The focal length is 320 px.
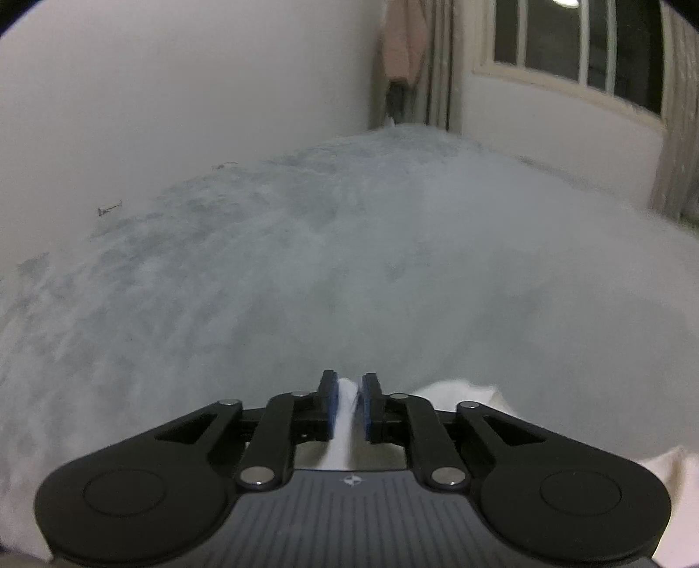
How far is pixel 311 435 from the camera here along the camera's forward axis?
94 millimetres

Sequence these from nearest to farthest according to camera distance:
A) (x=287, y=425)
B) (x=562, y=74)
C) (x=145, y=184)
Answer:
(x=287, y=425) → (x=145, y=184) → (x=562, y=74)

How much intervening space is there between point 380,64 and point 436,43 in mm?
447

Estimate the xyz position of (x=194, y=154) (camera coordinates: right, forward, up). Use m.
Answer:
(-0.618, 1.082, 0.582)

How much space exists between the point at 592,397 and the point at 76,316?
0.384 m

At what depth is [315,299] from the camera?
23.5 centimetres

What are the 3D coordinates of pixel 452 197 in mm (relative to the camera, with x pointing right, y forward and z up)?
(151, 457, 156)

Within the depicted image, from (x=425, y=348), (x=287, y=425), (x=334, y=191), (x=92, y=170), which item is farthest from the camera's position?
(x=92, y=170)

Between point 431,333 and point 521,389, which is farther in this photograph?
point 431,333

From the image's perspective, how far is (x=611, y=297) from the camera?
25.9 cm

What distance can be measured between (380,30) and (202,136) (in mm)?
1624

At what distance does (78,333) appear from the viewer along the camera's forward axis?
181 millimetres

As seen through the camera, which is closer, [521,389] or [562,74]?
[521,389]

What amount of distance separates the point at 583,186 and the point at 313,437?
1.014 metres

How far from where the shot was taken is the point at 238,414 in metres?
0.083

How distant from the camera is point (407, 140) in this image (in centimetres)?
89.8

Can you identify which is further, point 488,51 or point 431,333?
point 488,51

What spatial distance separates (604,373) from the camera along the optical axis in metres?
0.178

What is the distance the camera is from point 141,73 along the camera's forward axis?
725 mm

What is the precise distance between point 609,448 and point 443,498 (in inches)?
6.42

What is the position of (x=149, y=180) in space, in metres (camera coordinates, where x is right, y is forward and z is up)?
(-0.734, 0.960, 0.442)

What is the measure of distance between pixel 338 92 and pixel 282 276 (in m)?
1.867

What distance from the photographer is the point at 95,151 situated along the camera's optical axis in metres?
0.727
